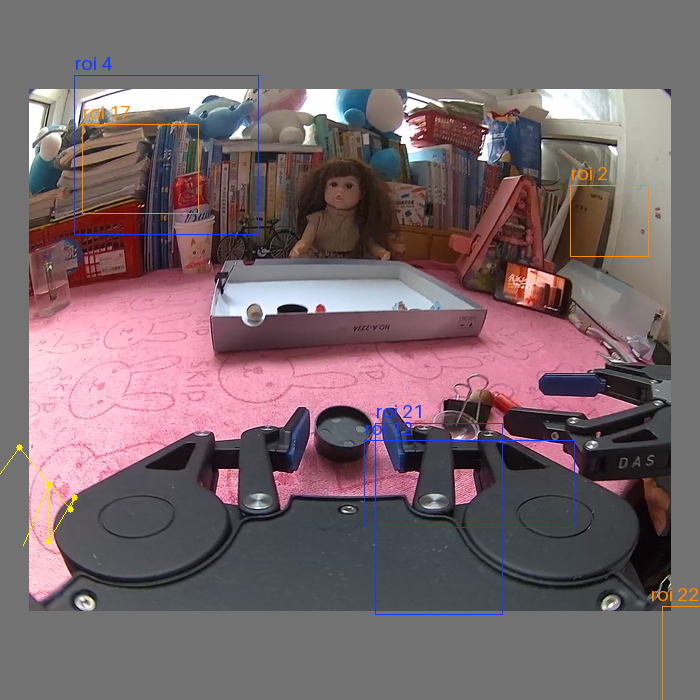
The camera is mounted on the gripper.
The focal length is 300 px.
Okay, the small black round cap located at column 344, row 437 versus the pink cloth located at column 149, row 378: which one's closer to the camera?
small black round cap
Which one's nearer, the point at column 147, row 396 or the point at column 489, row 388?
point at column 147, row 396
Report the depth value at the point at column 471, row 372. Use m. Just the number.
0.268
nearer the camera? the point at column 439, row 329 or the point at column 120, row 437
point at column 120, row 437
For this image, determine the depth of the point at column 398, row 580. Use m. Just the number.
0.038
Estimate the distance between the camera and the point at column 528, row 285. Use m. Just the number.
0.481
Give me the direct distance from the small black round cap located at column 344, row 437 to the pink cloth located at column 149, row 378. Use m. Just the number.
0.167
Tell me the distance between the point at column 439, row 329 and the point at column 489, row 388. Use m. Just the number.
0.093
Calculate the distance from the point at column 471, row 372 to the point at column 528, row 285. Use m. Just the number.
0.334
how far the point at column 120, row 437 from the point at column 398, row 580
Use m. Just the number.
0.190
